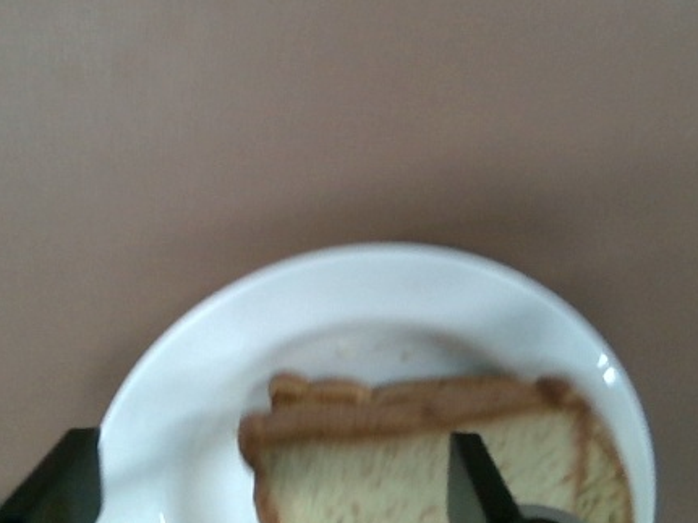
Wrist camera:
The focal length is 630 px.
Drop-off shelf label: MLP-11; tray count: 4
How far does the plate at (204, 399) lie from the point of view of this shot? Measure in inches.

9.6 in.

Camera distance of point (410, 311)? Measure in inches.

9.5 in.

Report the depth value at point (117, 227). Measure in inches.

9.6 in.

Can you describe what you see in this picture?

Bread with a brown crust sits on a round white plate on a plain brown surface, with dark gripper fingers at the bottom of the view.

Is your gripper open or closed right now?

Open

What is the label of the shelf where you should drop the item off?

MLP-11

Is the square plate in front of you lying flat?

The plate is round, not square.

